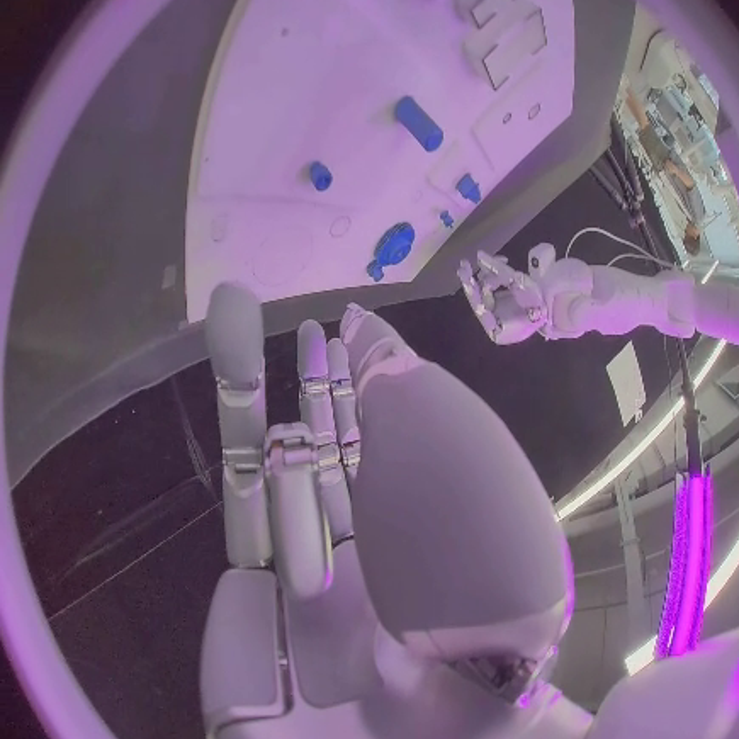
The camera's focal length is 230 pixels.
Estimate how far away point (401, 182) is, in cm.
20.0
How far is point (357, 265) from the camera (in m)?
0.289
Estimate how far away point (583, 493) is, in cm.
177.4
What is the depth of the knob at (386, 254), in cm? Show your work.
Physical size ~ 7.8 cm
Edge pixels: (368, 273), (412, 228)
Apparent size = sqrt((412 - 368)**2 + (273 - 228)**2) = 63 px
Distance from the camera = focal length * physical size / apparent size = 230 * 7.8 / 63 = 28.5 cm
